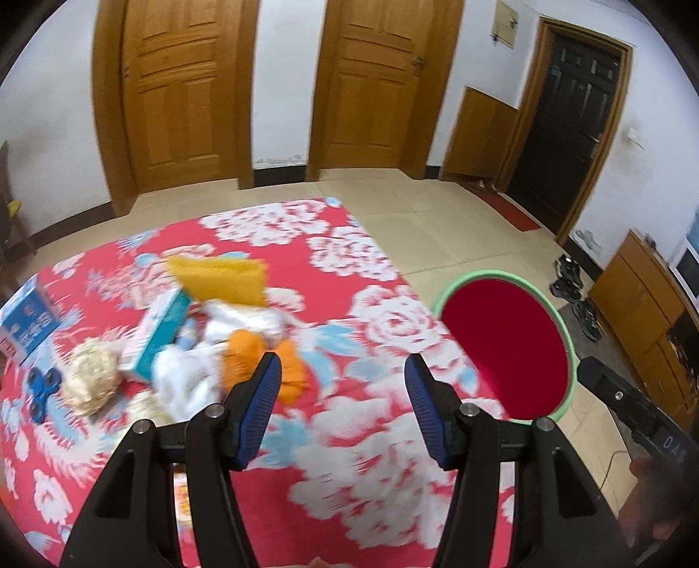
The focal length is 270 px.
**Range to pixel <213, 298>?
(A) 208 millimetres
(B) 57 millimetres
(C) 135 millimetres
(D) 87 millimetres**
A

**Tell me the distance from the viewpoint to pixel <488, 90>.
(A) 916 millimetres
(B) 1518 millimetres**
B

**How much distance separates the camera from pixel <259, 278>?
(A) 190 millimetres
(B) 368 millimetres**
A

